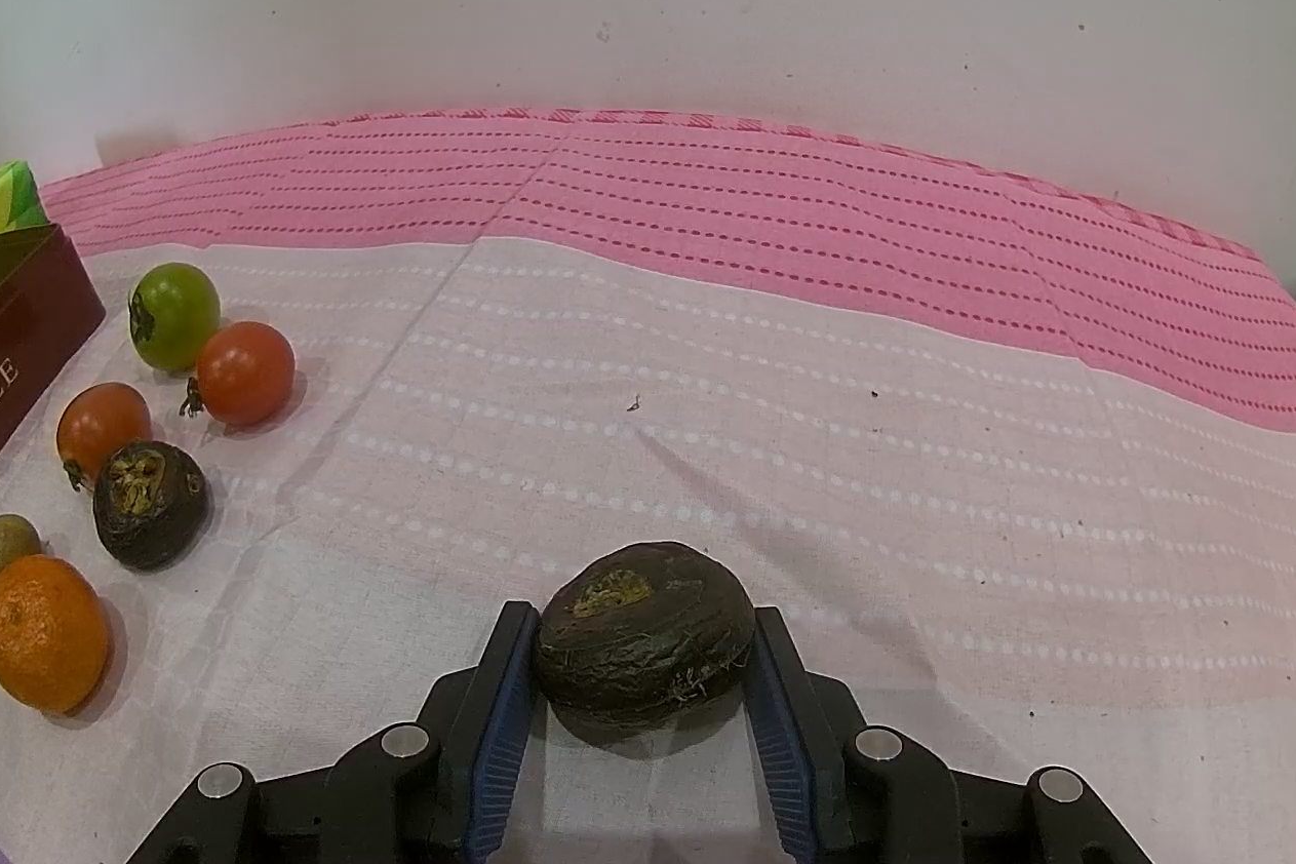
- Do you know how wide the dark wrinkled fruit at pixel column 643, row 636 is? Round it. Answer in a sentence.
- To grasp the dark wrinkled fruit at pixel column 643, row 636, the gripper must open about 0.04 m.
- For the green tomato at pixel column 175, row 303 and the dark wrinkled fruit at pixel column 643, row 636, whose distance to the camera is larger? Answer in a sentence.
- Between the dark wrinkled fruit at pixel column 643, row 636 and the green tomato at pixel column 175, row 303, the one that lies farther from the camera is the green tomato.
